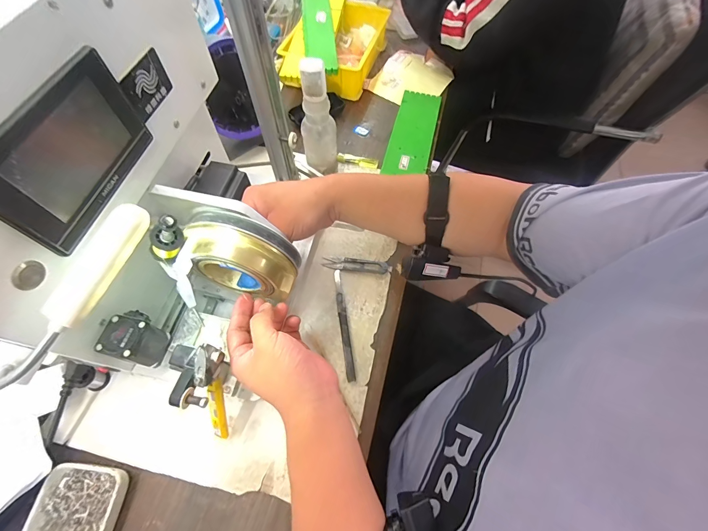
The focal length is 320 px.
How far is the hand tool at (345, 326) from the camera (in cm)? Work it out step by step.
Edge pixels: (336, 270), (352, 382)
Actual span across the view ≈ 16.3 cm
Span in pixels = √((352 - 336)² + (382 - 270)²) = 113 px
Depth = focal length · actual span / span in pixels = 320 · 16.3 / 113 = 46.2 cm
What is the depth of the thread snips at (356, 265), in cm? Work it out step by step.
Edge pixels: (323, 262), (390, 268)
Actual span across the view ≈ 10.5 cm
Span in pixels = √((390 - 323)² + (268 - 262)²) = 67 px
Depth = focal length · actual span / span in pixels = 320 · 10.5 / 67 = 50.1 cm
